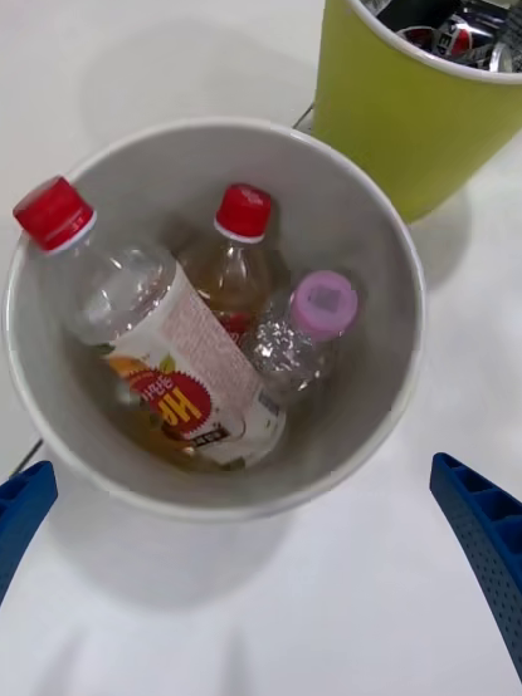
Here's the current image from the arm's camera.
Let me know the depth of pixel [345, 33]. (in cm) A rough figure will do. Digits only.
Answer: 31
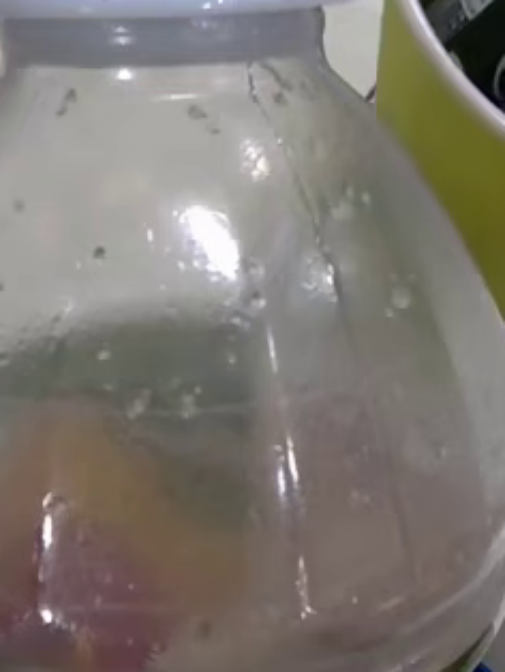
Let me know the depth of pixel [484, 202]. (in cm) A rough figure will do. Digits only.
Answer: 30
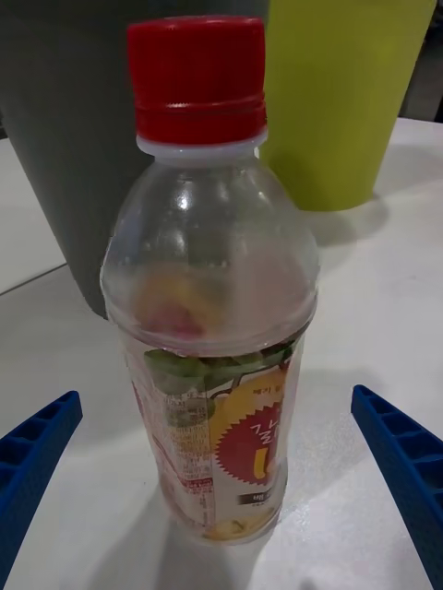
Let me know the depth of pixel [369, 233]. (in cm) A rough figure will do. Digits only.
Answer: 42
